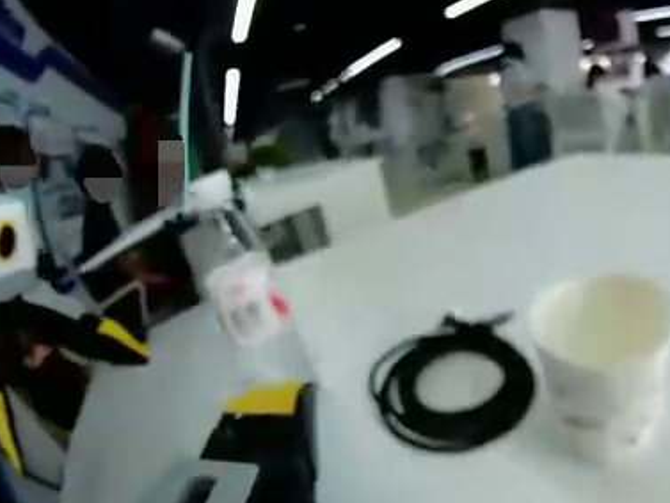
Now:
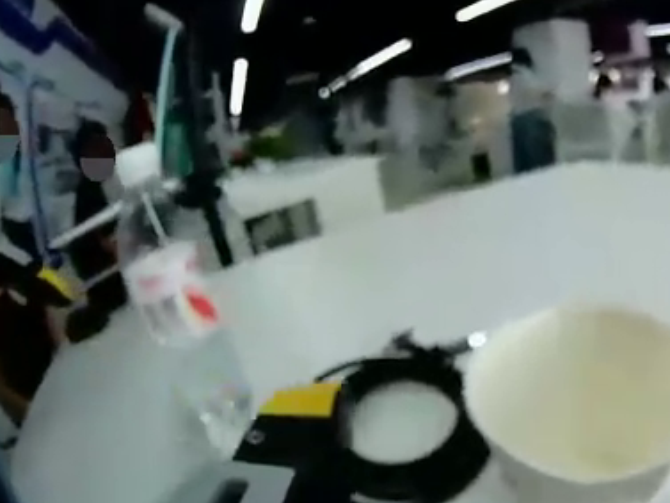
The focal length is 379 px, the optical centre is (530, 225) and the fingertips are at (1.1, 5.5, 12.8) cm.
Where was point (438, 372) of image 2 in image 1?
[482, 341]
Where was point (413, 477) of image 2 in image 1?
[473, 421]
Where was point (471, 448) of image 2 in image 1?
[515, 396]
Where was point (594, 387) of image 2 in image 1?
[610, 333]
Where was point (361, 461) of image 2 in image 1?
[429, 412]
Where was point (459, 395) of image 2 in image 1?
[506, 354]
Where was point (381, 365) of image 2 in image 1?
[432, 342]
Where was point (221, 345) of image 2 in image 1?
[293, 340]
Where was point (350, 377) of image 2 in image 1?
[409, 353]
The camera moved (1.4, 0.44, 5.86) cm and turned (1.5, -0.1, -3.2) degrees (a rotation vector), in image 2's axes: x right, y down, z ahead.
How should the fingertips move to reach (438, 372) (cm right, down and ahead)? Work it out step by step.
Match in image 1: (482, 341)
Lens distortion: too large to triangulate
Depth ≈ 20.2 cm
Right of the camera ≈ -5.4 cm
Down from the camera ≈ 8.5 cm
Offset = (right, down, depth) − fingertips = (-5.4, 8.5, 20.2) − (1.1, 5.5, 12.8) = (-6.5, 3.0, 7.4) cm
Between the fingers? no
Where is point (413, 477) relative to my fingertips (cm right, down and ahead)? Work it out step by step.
Match in image 1: (473, 421)
Lens distortion: too large to triangulate
Depth ≈ 13.3 cm
Right of the camera ≈ -5.2 cm
Down from the camera ≈ 11.1 cm
Offset = (right, down, depth) − fingertips = (-5.2, 11.1, 13.3) − (1.1, 5.5, 12.8) = (-6.3, 5.6, 0.5) cm
Between the fingers? no
